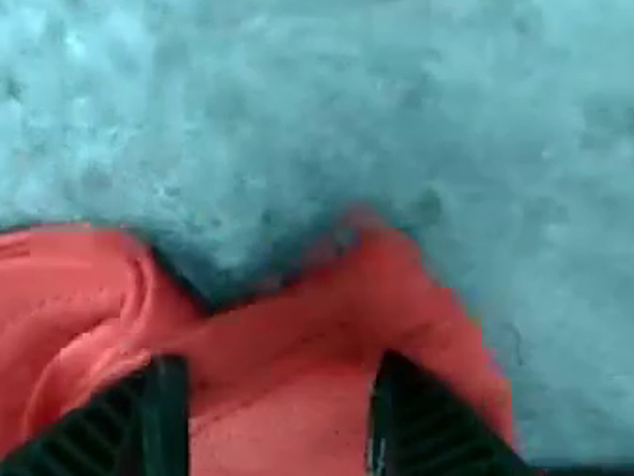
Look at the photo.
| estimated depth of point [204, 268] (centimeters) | 13 |
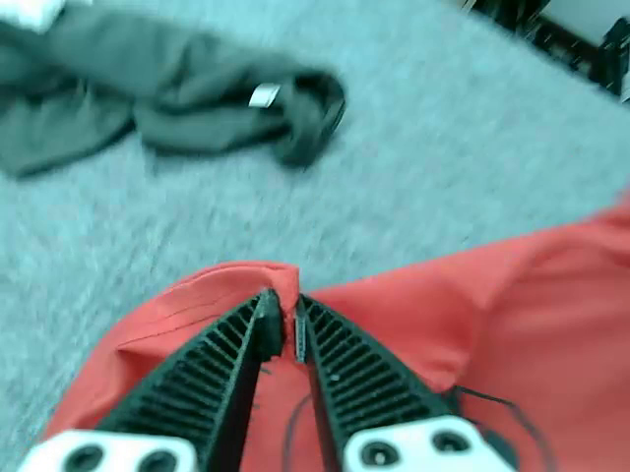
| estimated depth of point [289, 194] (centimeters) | 31 |
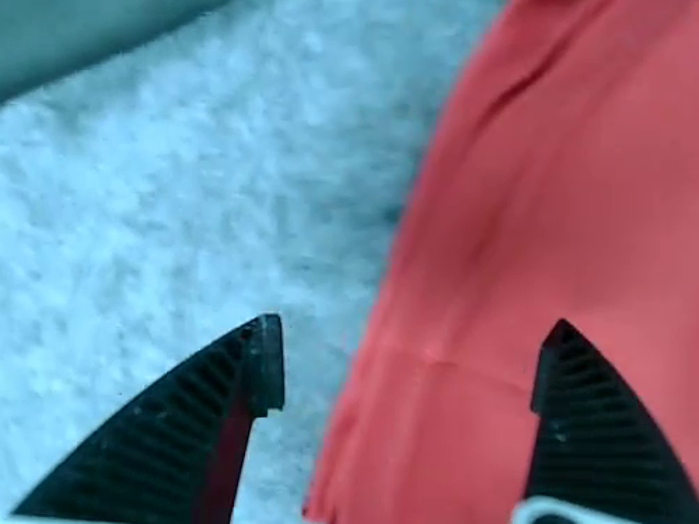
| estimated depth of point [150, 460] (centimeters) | 9 |
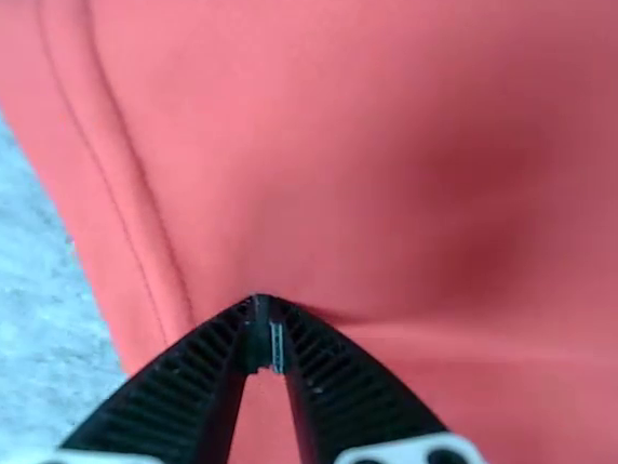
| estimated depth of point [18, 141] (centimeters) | 10 |
